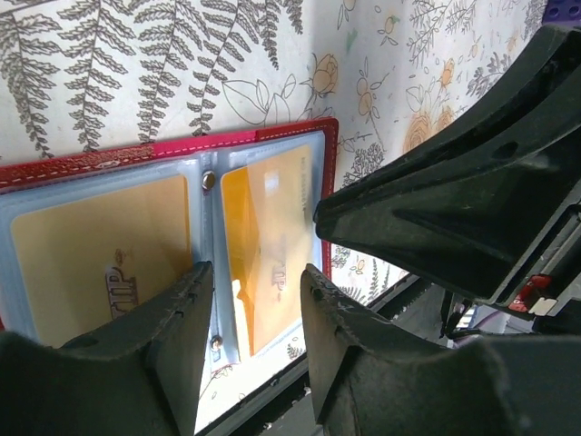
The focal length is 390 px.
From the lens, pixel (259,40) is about 5.7 inches away.
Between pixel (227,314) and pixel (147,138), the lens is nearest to pixel (147,138).
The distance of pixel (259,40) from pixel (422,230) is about 3.9 inches.
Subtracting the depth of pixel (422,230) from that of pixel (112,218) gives -2.1 inches.
